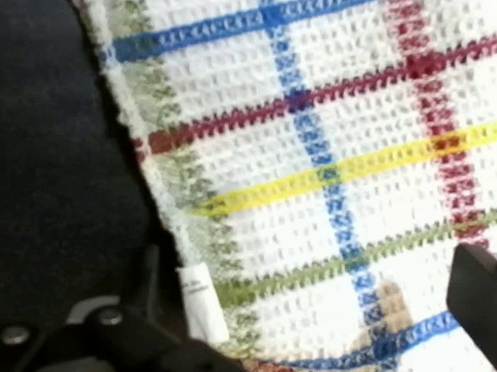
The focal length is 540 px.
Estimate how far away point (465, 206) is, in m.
0.181
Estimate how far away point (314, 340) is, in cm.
16.9
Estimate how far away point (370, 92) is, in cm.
17.8
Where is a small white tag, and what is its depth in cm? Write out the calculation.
Position in the image: (204, 303)
Edges: (184, 312), (219, 300)
Size in the image = √((219 - 184)² + (312 - 300)²) = 37 px
True size ≈ 1.1 cm
Distance from the camera = focal length · true size / size in the image = 540 · 1.1 / 37 = 16.1 cm
